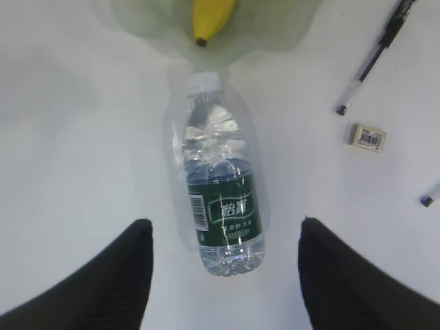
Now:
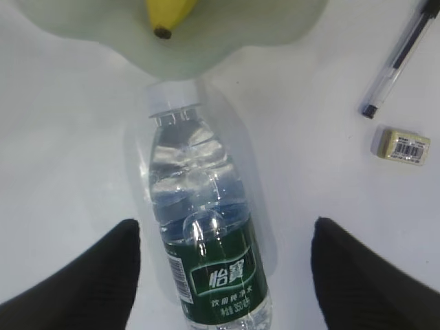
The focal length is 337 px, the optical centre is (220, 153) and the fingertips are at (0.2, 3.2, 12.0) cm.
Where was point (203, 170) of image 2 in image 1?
[221, 136]
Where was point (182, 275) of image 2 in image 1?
[202, 208]
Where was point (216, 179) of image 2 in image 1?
[230, 143]
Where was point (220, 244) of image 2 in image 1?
[231, 185]
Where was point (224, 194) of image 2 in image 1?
[235, 153]
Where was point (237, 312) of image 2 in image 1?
[240, 237]
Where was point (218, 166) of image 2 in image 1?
[232, 135]
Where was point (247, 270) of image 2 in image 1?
[249, 208]
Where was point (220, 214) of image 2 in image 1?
[232, 165]
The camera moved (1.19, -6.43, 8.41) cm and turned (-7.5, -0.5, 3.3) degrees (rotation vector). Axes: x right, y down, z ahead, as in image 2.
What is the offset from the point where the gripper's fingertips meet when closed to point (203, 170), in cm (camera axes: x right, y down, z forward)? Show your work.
Match in image 1: (221, 136)
Lens distortion: small
Without the rotation = (221, 136) rotated by (7.5, 0.5, -3.3) degrees = (222, 91)
Shift in y = 91 - 170 = -79 px
Pixels from centre = 91 - 153 = -62 px
Depth = (focal length * move down - pixels from centre * move ahead) / shift = (337 * (-6.43) - (-62) * 8.41) / (-79) = (-2166.91 - (-521.42)) / (-79) = -1645.49 / (-79) = 20.8 cm
Right of the camera = (x - centre x) * depth / focal length = (203 - 220) * 20.8 / 337 = -1.0 cm
Down from the camera = (y - centre y) * depth / focal length = (170 - 153) * 20.8 / 337 = 1.0 cm
Offset = (right, down, depth) - fingertips = (-1.0, 1.0, 20.8) - (0.2, 3.2, 12.0) = (-1.2, -2.2, 8.8) cm
If I closed now, would that point be between the fingertips? no
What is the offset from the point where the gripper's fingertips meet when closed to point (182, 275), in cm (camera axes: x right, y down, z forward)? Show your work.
Match in image 1: (202, 208)
Lens distortion: small
Without the rotation = (202, 208) rotated by (7.5, 0.5, -3.3) degrees = (207, 164)
Shift in y = 164 - 275 = -111 px
Pixels from centre = 164 - 153 = 11 px
Depth = (focal length * move down - pixels from centre * move ahead) / shift = (337 * (-6.43) - 11 * 8.41) / (-111) = (-2166.91 - 92.51) / (-111) = -2259.42 / (-111) = 20.4 cm
Right of the camera = (x - centre x) * depth / focal length = (182 - 220) * 20.4 / 337 = -2.3 cm
Down from the camera = (y - centre y) * depth / focal length = (275 - 153) * 20.4 / 337 = 7.4 cm
Offset = (right, down, depth) - fingertips = (-2.3, 7.4, 20.4) - (0.2, 3.2, 12.0) = (-2.5, 4.2, 8.4) cm
If I closed now, would that point be between the fingertips? no
